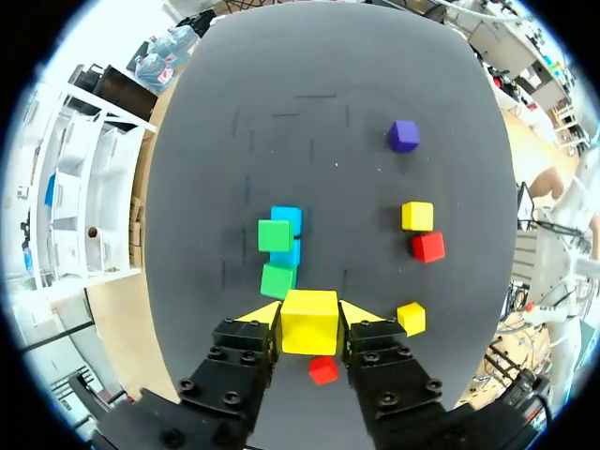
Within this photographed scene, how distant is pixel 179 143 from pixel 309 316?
0.335m

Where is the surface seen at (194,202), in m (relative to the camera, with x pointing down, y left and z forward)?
(-0.039, 0.171, 0.258)

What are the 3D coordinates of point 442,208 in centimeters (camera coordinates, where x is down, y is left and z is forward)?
(-2.8, -18.4, 22.5)

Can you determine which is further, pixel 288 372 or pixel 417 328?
pixel 288 372

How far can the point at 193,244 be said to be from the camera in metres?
0.259

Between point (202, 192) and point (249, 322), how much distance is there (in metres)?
0.239

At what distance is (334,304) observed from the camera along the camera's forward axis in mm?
104

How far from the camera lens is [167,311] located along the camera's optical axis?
267 mm

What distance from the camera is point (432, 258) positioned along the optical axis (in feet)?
0.653

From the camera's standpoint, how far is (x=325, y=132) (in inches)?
9.40

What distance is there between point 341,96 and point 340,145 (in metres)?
0.084

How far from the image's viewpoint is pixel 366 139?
234mm

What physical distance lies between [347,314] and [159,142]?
403 millimetres

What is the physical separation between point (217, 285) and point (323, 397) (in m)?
0.256

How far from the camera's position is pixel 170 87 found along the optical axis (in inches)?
40.94

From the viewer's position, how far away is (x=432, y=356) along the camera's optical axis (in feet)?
0.743

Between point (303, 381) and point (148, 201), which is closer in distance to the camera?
point (303, 381)

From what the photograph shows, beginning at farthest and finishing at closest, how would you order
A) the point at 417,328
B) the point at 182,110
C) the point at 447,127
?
1. the point at 182,110
2. the point at 447,127
3. the point at 417,328

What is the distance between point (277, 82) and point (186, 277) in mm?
338

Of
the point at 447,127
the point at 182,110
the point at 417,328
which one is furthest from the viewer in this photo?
the point at 182,110

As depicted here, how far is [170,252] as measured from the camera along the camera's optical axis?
263mm

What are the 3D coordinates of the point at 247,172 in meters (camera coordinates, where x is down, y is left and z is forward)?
(-0.076, 0.083, 0.249)

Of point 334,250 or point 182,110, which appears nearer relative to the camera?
point 334,250
